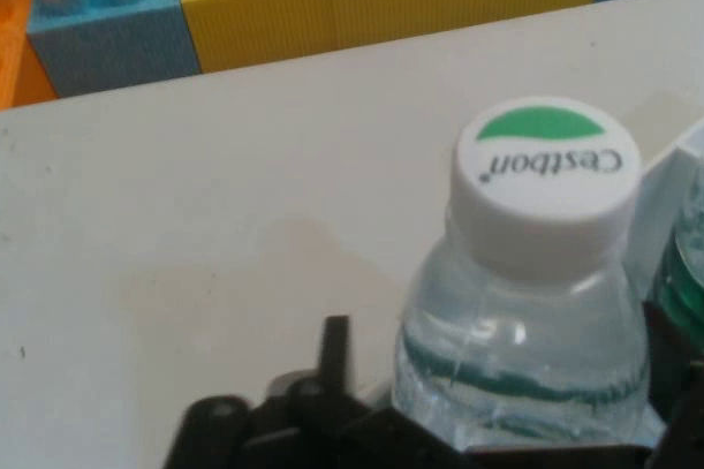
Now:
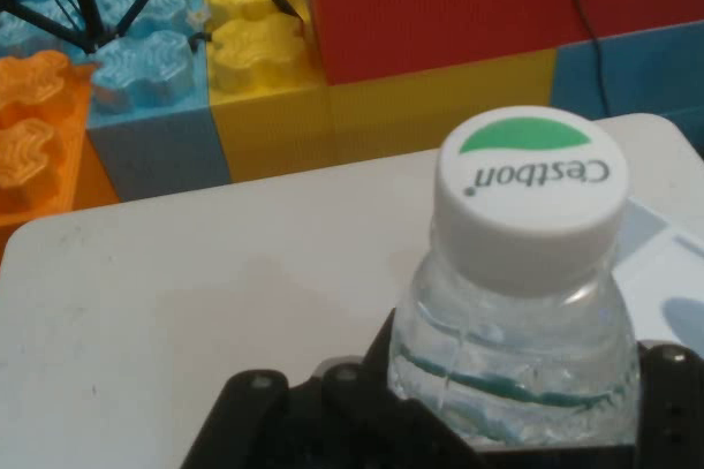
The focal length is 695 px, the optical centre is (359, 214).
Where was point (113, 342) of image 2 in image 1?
[52, 281]
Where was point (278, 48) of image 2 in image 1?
out of view
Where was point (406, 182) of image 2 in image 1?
[453, 63]
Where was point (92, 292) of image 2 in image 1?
[23, 213]
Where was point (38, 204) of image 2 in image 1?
out of view
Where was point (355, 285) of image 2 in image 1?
[397, 194]
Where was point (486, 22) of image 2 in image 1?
out of view
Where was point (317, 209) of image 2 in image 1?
[334, 99]
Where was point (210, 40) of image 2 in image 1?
out of view
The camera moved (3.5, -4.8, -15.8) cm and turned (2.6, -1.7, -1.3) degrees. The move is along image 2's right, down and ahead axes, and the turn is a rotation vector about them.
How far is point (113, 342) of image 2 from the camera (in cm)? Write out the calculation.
Same point in image 1: (52, 281)
Lens distortion: small
With the camera's turn undone = (52, 281) rotated by (-2.6, 1.7, 1.3) degrees = (73, 305)
Shift in x = 73 - 113 = -40 px
Pixels from centre = 73 - 359 = -286 px
Depth = (focal length × move right - pixels from centre × move ahead) / shift = (695 × 3.5 - (-286) × (-15.8)) / (-40) = (2432.5 - 4518.8) / (-40) = -2086.3 / (-40) = 52.2 cm
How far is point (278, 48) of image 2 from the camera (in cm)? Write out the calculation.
Same point in image 1: out of view, so can't triangulate
Estimated depth ≈ 88.9 cm
